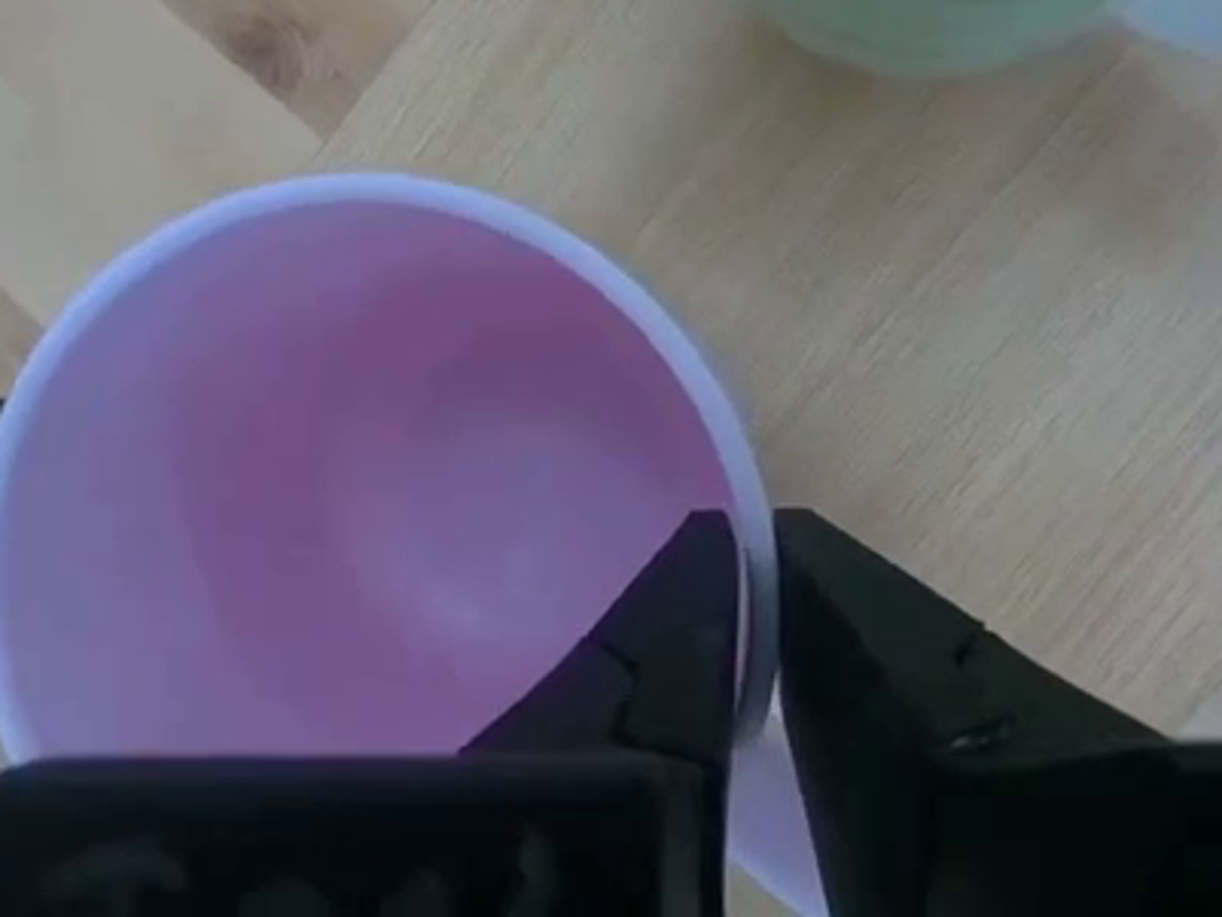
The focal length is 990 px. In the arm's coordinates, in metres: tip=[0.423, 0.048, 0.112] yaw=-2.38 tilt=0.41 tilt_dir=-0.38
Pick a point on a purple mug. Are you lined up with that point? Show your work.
Purple mug: pixel (361, 479)
Where the gripper would land: (783, 474)
Offset right in the picture ~ -0.059 m
Offset up in the picture ~ 0.003 m
Picture right, in the arm's axes = (cos(yaw), sin(yaw)) = (cos(-2.38), sin(-2.38)) = (-0.724, -0.690)
Picture up, in the arm's axes = (-sin(yaw), cos(yaw)) = (0.690, -0.724)
Move = offset right * picture right + offset up * picture up = -0.059 * (-0.724, -0.690) + 0.003 * (0.690, -0.724) = (0.045, 0.039) m
New position = tip + move = (0.423, 0.048) + (0.045, 0.039) = (0.468, 0.087) m
Distance to move = sqrt(0.045**2 + 0.039**2) = 0.060 m
Lined up (within 0.02 m)? 0.060 >= 0.02, so no
